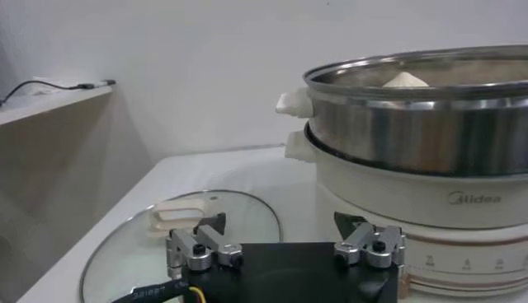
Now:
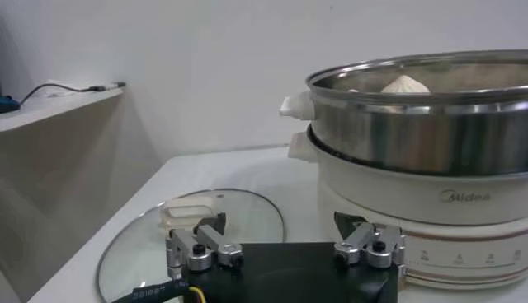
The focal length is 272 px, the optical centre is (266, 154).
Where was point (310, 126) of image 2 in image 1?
[308, 124]
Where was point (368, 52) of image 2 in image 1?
[365, 49]
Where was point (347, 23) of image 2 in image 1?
[344, 19]
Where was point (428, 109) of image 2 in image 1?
[432, 104]
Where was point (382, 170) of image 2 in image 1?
[384, 171]
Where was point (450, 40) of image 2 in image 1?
[449, 38]
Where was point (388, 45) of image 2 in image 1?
[386, 43]
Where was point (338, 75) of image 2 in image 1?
[336, 72]
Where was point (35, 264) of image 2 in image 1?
[22, 269]
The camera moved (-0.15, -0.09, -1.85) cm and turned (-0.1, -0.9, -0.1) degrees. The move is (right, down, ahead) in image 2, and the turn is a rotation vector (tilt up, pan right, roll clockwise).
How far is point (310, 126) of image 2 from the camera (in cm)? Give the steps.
Match in image 1: (308, 124)
Lens distortion: small
Without the rotation = (308, 124) rotated by (0.1, 0.9, 0.1) degrees = (312, 124)
Disparity in x = 312 - 310 = 2 px, too small to triangulate
Depth: about 38.6 cm
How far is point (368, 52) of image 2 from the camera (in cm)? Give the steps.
Match in image 1: (365, 49)
Lens distortion: small
Without the rotation = (365, 49) rotated by (0.1, 0.9, 0.1) degrees = (370, 48)
Disparity in y = 48 - 52 = -4 px, too small to triangulate
Depth: about 63.6 cm
